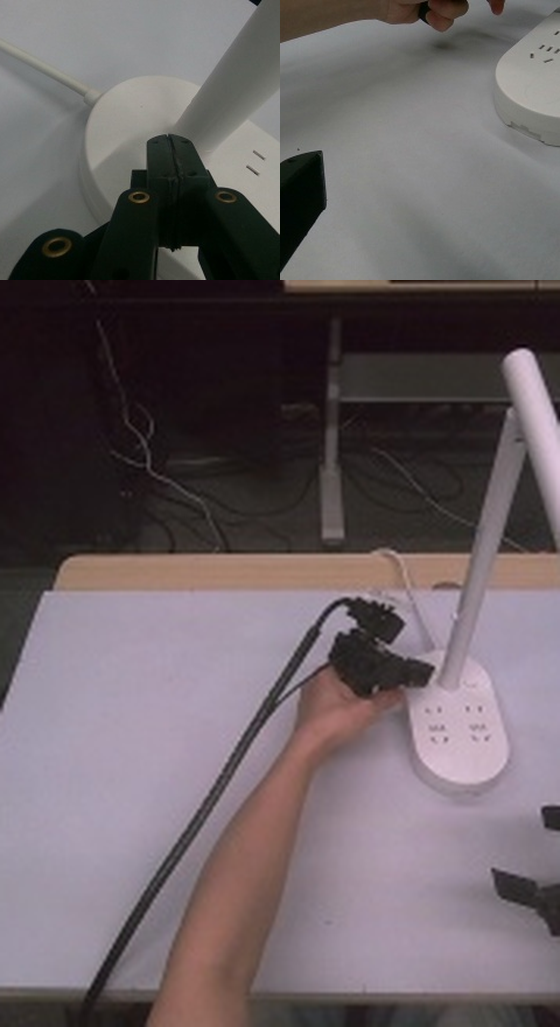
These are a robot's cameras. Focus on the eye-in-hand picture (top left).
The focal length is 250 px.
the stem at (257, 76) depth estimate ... 0.08 m
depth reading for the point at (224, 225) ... 0.06 m
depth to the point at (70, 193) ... 0.13 m
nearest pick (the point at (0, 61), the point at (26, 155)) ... The point at (26, 155)
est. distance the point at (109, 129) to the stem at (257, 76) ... 0.07 m
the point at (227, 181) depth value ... 0.13 m
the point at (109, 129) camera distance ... 0.12 m
